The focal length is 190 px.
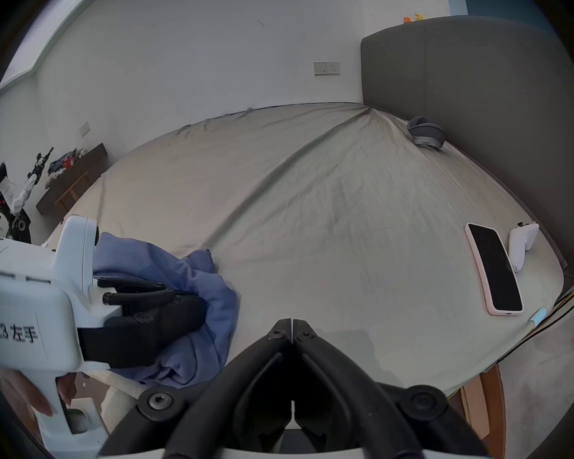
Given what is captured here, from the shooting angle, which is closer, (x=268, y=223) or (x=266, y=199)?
(x=268, y=223)

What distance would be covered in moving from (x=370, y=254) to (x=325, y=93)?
136.7 cm

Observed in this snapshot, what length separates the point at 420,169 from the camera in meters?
0.345

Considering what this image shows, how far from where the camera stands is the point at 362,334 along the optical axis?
0.151 metres

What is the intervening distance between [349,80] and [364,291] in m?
1.470

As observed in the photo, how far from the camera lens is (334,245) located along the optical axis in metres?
0.231

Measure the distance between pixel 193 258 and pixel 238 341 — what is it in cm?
10.9

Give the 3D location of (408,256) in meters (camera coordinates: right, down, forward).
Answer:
(0.149, 0.031, 0.202)

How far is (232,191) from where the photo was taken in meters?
0.357

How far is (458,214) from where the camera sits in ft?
0.778

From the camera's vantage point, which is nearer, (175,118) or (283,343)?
(283,343)

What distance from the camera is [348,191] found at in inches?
12.13

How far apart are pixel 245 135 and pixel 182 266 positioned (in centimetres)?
60.3

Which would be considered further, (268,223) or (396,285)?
(268,223)

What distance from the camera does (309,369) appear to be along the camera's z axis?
0.065 m

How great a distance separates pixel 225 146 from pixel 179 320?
0.591m

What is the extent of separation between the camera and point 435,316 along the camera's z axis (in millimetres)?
143

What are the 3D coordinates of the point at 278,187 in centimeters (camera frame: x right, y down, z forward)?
(-1.6, -7.6, 34.3)

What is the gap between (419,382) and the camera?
10.4cm

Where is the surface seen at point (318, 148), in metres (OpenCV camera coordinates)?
(0.080, -0.209, 0.460)

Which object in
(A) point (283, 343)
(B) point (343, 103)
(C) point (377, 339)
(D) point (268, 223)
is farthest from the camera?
(B) point (343, 103)

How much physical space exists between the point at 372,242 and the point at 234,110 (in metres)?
1.391

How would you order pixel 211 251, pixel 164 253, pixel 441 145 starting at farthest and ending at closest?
pixel 441 145, pixel 211 251, pixel 164 253
